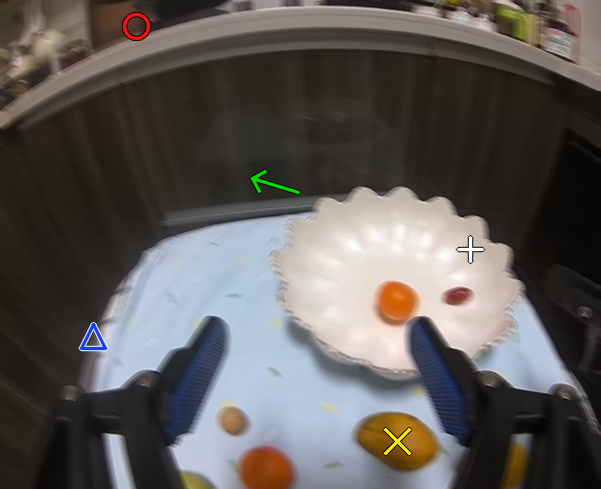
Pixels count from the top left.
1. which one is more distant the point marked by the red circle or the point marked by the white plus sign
The point marked by the red circle is more distant.
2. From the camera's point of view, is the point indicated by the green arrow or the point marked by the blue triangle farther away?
I'd go with the point marked by the blue triangle.
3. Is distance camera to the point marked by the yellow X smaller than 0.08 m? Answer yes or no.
No.
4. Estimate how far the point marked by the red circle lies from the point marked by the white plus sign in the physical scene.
Approximately 1.193 m.
